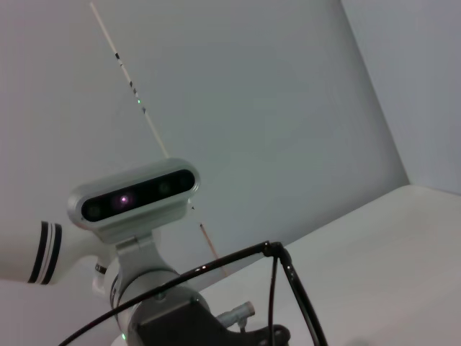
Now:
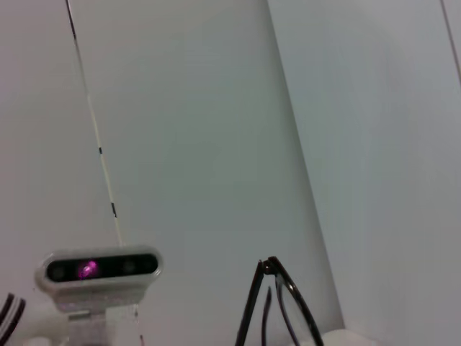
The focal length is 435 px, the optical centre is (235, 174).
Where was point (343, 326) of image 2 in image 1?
[408, 183]
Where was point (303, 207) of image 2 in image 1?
[348, 69]
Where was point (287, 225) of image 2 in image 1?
[332, 93]
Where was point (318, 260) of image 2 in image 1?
[373, 122]
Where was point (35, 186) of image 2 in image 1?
[61, 107]
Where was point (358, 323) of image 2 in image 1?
[424, 178]
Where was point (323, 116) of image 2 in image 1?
out of view
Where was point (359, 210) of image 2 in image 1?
[414, 57]
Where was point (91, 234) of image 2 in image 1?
[130, 145]
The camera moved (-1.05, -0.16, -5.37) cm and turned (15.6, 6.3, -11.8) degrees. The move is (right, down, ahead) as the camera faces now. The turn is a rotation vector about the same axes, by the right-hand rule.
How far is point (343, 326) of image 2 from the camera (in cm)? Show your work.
In image 1: (408, 183)
Lens distortion: small
Corrected for the turn = (408, 183) rotated by (-15.6, -6.3, 11.8) degrees = (345, 334)
Parallax in y = 334 - 326 = 8 px, too small to triangulate
Depth by eye ≈ 87.8 cm
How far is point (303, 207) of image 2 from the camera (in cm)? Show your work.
In image 1: (348, 69)
Lens distortion: small
Corrected for the turn = (348, 69) rotated by (-15.6, -6.3, 11.8) degrees = (303, 209)
Parallax in y = 209 - 207 = 2 px, too small to triangulate
Depth by eye ≈ 85.8 cm
